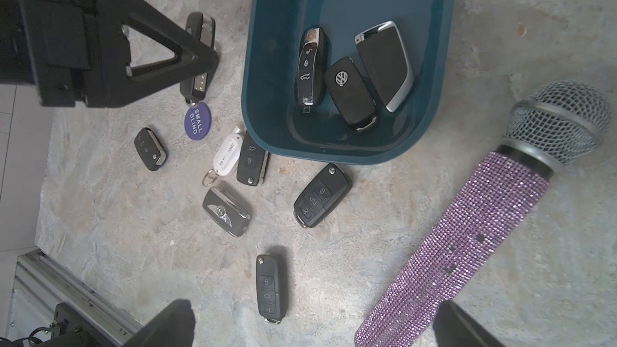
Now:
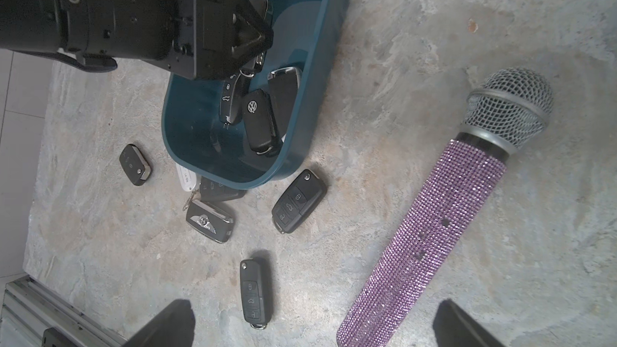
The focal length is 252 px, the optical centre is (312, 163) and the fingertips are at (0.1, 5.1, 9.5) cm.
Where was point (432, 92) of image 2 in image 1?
[470, 97]
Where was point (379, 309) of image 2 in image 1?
[402, 317]
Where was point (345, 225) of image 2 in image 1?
[367, 228]
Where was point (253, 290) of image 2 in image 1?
[269, 285]
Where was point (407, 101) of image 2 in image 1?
[442, 105]
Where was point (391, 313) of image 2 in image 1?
[415, 323]
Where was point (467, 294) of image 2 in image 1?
[492, 308]
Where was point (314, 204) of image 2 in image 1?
[337, 204]
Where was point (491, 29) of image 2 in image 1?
[541, 35]
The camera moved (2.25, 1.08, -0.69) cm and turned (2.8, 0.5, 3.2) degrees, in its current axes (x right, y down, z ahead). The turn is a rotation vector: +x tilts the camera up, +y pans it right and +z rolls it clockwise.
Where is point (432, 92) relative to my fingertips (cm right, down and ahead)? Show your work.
Same point in image 1: (470, 97)
Lens distortion: small
Corrected for the turn = (470, 97) rotated by (-2.8, -0.5, -3.2) degrees = (462, 102)
Shift in x = 462 - 432 = 30 px
Pixels from centre = 462 - 312 = 150 px
Depth = (focal length · move right - pixels from centre · move ahead) / shift = (252 · 2.25 - 150 · (-0.69)) / 30 = (567 - (-103.5)) / 30 = 670.5 / 30 = 22.4 cm
Right of the camera ≈ 10.6 cm
Down from the camera ≈ -5.9 cm
Offset = (right, down, depth) - fingertips = (10.6, -5.9, 22.4) - (0.1, 5.1, 9.5) = (10.5, -11.0, 12.9) cm
Between the fingers? no
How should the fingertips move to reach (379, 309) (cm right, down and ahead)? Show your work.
Same point in image 1: (402, 317)
Lens distortion: small
Corrected for the turn = (402, 317) rotated by (-2.8, -0.5, -3.2) degrees = (411, 328)
Shift in x = 411 - 379 = 32 px
Pixels from centre = 411 - 312 = 99 px
Depth = (focal length · move right - pixels from centre · move ahead) / shift = (252 · 2.25 - 99 · (-0.69)) / 32 = (567 - (-68.31)) / 32 = 635.31 / 32 = 19.9 cm
Right of the camera ≈ 5.3 cm
Down from the camera ≈ 10.7 cm
Offset = (right, down, depth) - fingertips = (5.3, 10.7, 19.9) - (0.1, 5.1, 9.5) = (5.2, 5.6, 10.4) cm
Between the fingers? no
